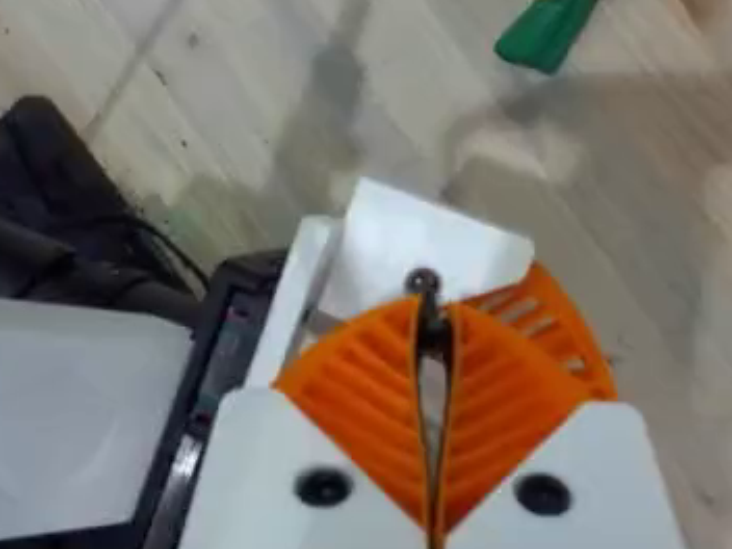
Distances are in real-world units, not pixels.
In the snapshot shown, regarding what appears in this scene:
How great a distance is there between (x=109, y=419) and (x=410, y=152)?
224mm

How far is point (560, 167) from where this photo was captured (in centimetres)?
36.4

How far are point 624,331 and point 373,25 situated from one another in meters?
0.196

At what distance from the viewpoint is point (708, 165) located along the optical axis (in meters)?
0.345

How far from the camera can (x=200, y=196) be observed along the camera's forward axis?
1.382 feet

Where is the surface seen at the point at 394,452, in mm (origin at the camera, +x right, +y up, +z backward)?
(5, -31, -132)

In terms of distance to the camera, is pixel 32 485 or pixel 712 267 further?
pixel 712 267

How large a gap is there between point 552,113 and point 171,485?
0.800ft

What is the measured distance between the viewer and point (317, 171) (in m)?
0.400

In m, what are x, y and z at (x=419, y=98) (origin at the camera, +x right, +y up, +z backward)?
(0.027, 0.087, -0.377)

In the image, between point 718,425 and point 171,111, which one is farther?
point 171,111

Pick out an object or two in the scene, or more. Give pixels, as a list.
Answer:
- screw (423, 290)

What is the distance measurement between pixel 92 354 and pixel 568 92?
0.833 ft

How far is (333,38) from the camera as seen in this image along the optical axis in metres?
0.383

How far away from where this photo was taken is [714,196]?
0.347 metres

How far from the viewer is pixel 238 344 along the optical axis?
0.215 metres

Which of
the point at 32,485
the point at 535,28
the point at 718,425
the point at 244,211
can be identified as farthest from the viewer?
the point at 244,211

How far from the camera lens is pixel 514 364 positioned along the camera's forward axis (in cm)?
15.4
